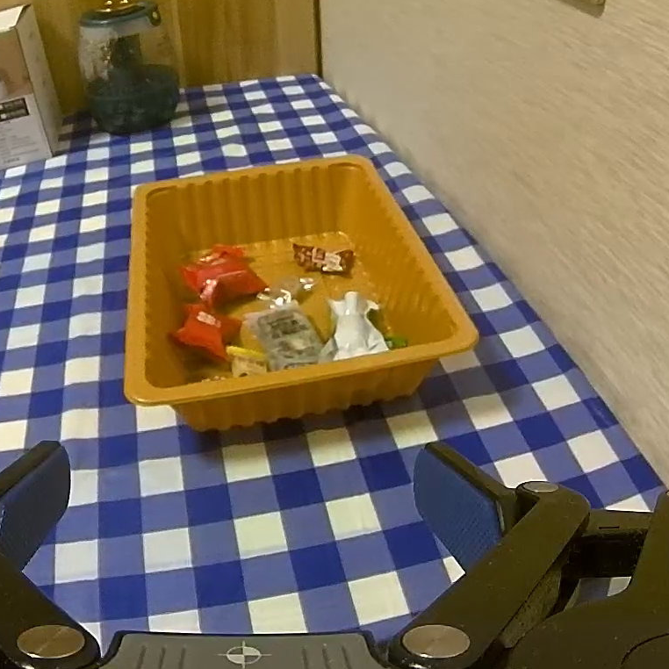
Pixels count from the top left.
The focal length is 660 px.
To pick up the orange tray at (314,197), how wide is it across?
21.4cm.
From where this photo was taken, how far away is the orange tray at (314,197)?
59.1cm.
